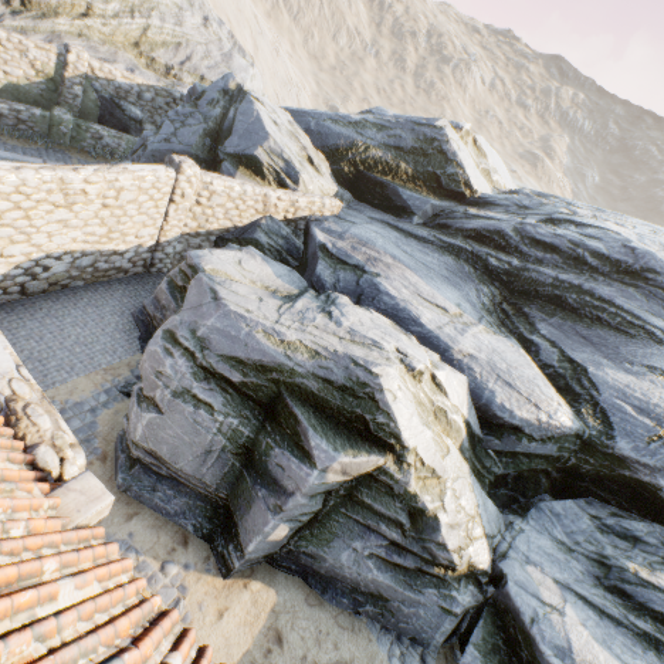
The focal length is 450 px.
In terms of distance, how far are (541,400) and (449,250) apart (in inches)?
271

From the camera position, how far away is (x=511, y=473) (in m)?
10.2

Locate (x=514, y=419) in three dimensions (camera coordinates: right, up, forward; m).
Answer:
(3.48, -1.66, 9.04)

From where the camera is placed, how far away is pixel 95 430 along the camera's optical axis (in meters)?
7.92

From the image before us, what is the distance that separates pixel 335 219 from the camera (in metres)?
15.3

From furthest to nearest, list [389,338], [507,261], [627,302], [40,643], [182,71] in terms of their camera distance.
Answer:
[182,71]
[507,261]
[627,302]
[389,338]
[40,643]

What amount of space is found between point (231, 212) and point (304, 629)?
10273mm

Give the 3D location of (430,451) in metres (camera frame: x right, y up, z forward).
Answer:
(1.59, -1.95, 7.61)

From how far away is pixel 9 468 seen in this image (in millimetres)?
3526

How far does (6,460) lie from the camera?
11.9ft

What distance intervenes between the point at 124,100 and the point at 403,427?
17.3 metres

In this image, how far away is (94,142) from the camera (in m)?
16.8

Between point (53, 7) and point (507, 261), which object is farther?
point (53, 7)

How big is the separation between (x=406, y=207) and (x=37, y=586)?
53.8ft

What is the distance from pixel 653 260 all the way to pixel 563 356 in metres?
5.00

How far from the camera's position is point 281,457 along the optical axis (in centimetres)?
677

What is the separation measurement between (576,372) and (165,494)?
9205 mm

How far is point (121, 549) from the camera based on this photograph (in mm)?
6640

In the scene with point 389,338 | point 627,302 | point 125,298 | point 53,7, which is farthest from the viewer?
point 53,7

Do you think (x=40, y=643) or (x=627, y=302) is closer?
(x=40, y=643)

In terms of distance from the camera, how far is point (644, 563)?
861 centimetres

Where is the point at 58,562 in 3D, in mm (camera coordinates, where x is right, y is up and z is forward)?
(-1828, -1535, 2966)
